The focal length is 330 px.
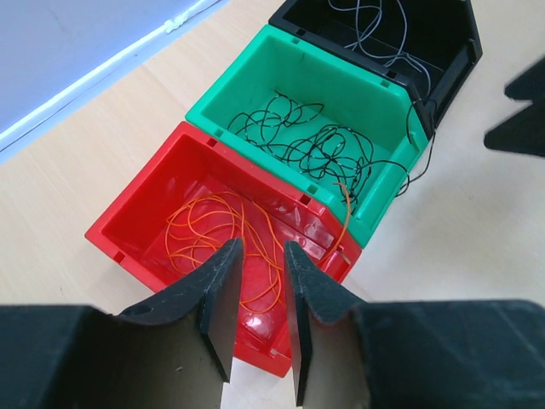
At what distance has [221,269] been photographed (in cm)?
10.6

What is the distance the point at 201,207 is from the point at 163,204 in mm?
40

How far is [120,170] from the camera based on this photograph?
348 mm

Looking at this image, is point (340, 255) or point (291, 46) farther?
point (291, 46)

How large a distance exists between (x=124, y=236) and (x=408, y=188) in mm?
261

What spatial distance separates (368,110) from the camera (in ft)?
0.99

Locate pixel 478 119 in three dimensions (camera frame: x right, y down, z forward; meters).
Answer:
(0.211, -0.093, 0.342)

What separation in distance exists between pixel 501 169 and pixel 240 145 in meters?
0.26

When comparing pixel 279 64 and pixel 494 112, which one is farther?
pixel 494 112

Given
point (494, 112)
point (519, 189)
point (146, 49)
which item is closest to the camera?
point (519, 189)

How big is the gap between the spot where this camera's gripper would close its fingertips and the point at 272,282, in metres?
0.16

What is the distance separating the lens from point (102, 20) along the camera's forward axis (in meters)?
0.37

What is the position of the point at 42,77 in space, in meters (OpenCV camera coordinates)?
(-0.261, -0.147, 0.369)

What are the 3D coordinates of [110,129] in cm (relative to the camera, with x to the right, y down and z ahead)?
(-18.2, -8.8, 36.6)

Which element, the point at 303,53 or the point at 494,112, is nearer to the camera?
the point at 303,53

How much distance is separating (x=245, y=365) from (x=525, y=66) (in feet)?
1.38

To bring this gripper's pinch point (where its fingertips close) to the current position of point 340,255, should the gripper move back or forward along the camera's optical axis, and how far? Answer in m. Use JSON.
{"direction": "forward", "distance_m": 0.110}

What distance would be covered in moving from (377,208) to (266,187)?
9.6cm

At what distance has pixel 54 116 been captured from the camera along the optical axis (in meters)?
0.38

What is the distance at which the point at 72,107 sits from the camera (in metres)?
0.39

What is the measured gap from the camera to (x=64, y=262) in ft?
1.05

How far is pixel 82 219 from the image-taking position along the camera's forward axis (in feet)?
1.09

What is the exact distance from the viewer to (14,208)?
34.1cm

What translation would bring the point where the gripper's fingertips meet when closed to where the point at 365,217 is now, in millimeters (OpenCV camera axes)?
(80, -9, 122)

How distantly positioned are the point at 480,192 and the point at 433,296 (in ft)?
0.37

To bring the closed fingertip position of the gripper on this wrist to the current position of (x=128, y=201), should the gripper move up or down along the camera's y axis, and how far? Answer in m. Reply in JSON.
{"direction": "up", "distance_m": 0.022}

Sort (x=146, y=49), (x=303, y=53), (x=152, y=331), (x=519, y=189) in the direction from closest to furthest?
1. (x=152, y=331)
2. (x=303, y=53)
3. (x=519, y=189)
4. (x=146, y=49)
